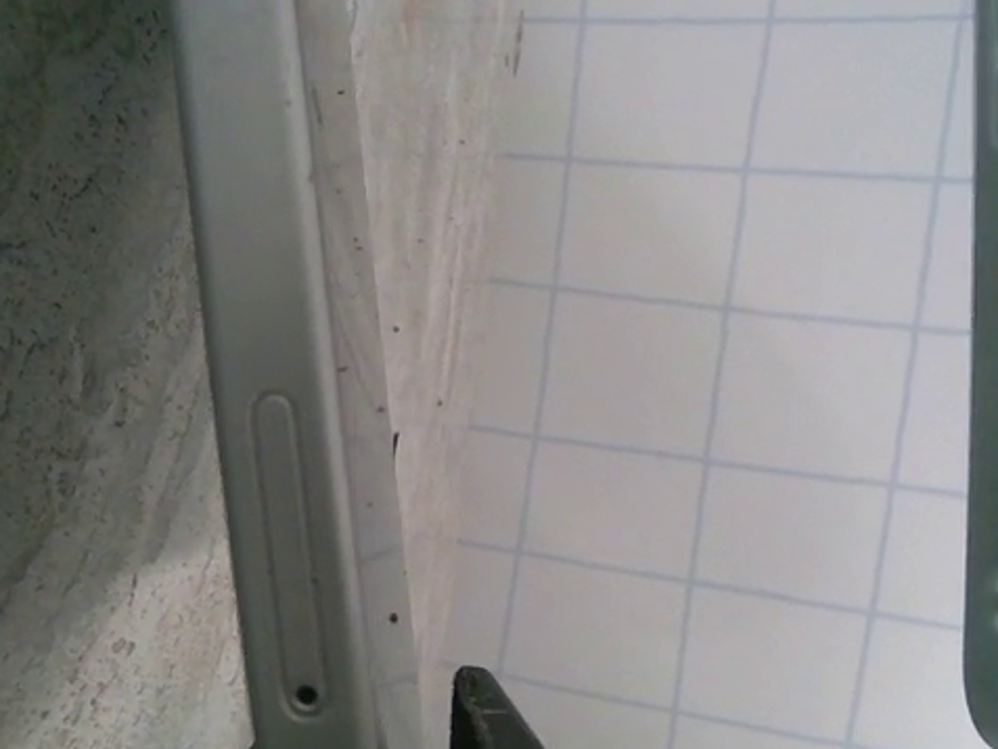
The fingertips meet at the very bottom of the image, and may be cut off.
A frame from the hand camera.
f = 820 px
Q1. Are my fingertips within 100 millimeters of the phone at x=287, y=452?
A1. yes

